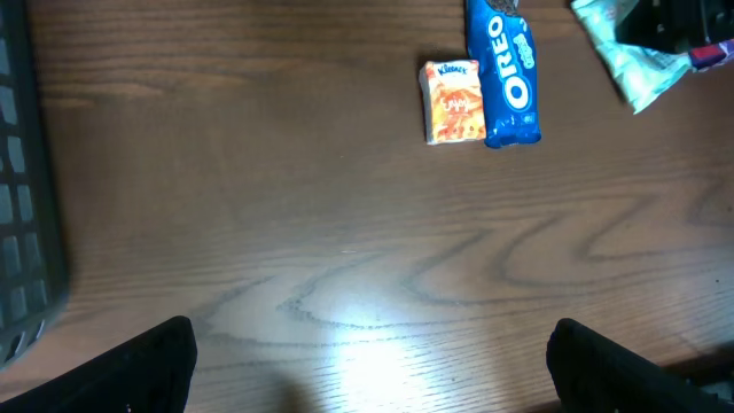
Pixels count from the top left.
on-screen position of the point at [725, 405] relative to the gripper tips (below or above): below
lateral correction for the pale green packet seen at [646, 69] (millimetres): right: 284
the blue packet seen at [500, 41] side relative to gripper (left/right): right
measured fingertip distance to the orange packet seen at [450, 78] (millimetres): 296
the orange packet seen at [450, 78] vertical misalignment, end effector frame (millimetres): up: 29
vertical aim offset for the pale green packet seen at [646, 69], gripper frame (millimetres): up: 33
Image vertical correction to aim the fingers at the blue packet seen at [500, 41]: up
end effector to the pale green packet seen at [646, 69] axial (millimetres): 332
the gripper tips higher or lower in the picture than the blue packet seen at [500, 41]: lower
